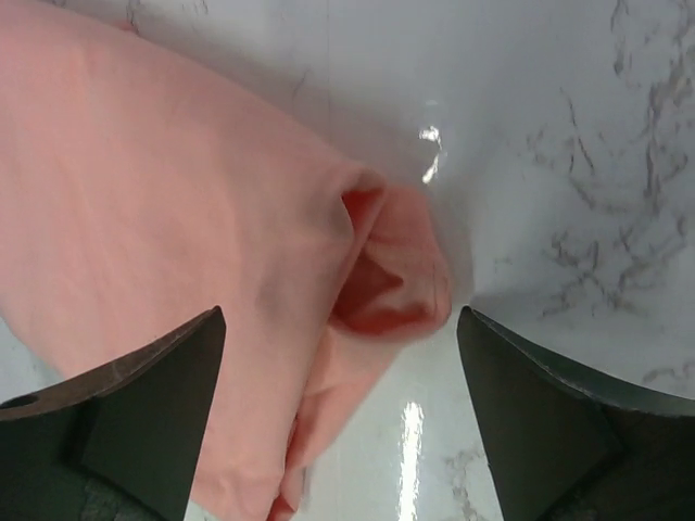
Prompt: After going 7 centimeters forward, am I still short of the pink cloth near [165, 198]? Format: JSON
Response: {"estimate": false}

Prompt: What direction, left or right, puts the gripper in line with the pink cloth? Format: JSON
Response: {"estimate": "left"}

